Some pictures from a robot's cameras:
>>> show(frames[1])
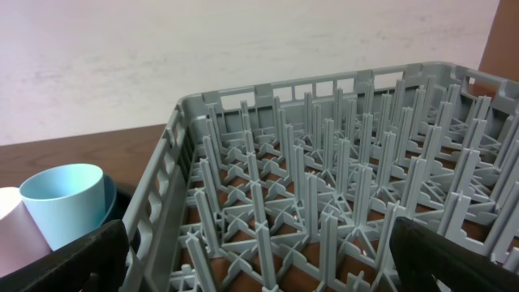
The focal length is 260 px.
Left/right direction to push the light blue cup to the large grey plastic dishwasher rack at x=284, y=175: right.
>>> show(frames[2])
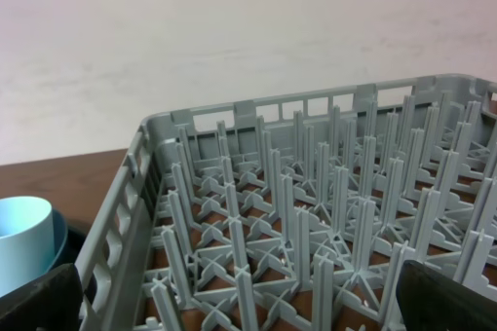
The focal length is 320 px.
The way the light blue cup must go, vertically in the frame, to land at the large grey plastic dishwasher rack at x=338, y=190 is up.
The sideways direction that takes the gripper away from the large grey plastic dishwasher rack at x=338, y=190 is left.
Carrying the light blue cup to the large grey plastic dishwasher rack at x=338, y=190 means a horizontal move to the right in the frame.
